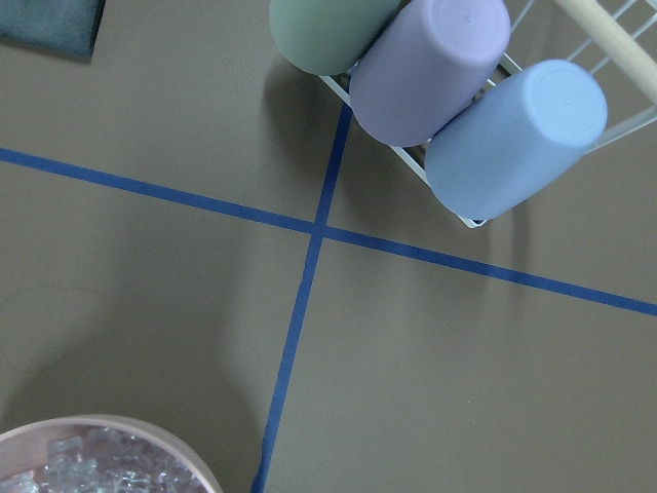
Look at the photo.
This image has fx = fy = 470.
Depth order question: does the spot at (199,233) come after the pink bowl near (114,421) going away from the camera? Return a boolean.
True
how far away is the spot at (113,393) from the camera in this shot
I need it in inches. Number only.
14.6
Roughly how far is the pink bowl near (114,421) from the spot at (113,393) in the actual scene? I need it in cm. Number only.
9.4
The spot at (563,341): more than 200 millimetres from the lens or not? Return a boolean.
True
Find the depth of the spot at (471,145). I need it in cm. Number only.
29.3
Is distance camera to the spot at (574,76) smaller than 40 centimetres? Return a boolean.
True
